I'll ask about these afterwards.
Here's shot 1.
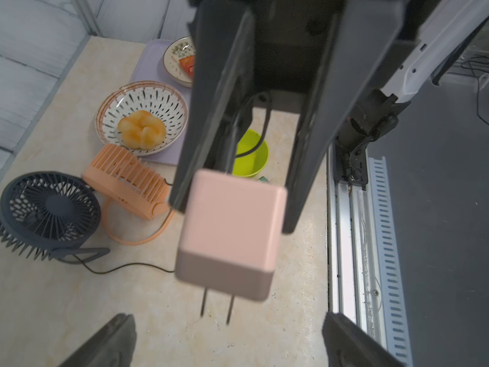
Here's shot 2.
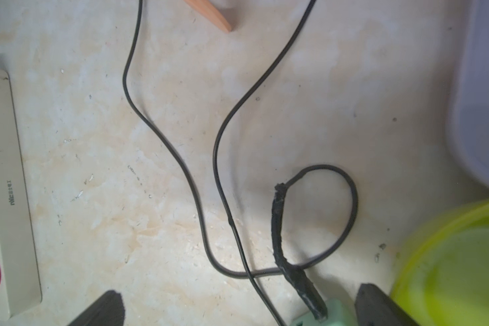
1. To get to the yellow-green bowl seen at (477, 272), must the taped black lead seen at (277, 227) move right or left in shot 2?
right
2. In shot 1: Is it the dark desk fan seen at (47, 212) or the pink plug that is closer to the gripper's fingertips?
pink plug
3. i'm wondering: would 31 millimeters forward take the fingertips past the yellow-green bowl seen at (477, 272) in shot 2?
Yes.
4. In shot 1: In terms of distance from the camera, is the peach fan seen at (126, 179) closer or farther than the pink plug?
farther
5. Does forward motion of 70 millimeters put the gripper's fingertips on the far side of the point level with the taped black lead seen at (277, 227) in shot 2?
Yes.
